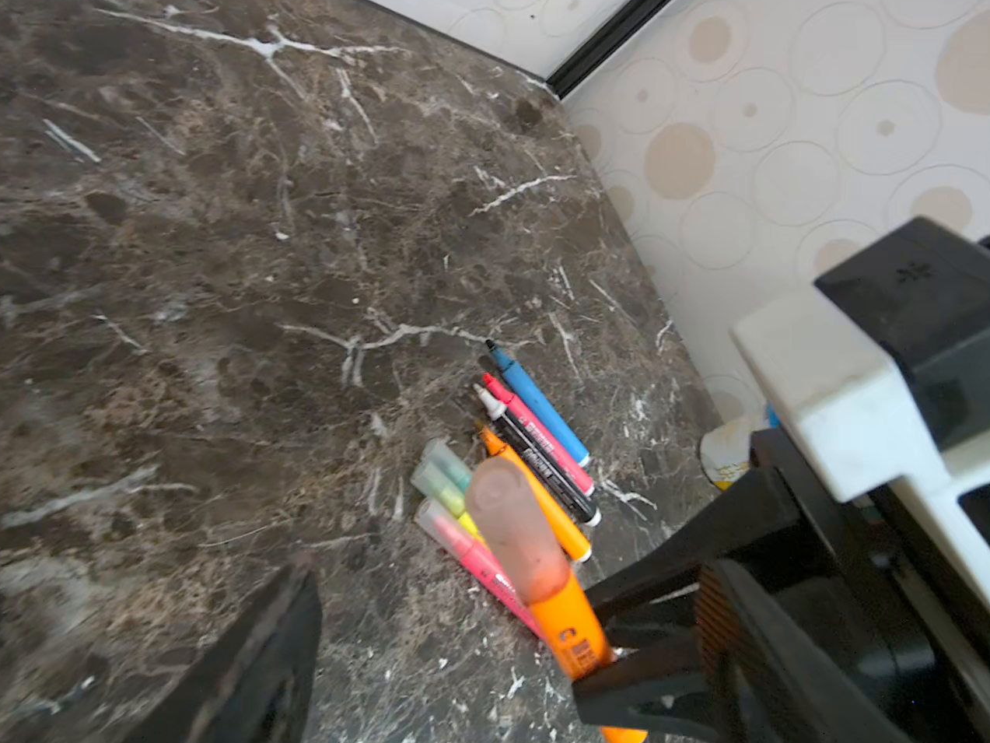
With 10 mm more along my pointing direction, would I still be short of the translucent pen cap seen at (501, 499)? Yes
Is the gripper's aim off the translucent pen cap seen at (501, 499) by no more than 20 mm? Yes
